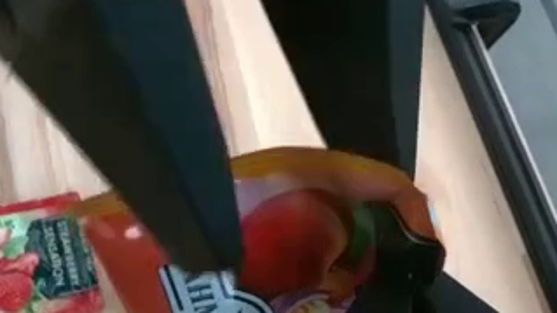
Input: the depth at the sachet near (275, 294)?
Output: 10.2 cm
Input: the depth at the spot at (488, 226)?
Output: 39.7 cm
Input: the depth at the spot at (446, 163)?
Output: 41.3 cm
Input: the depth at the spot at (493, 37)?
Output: 49.8 cm
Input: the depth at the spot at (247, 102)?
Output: 38.6 cm
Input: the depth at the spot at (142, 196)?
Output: 7.3 cm
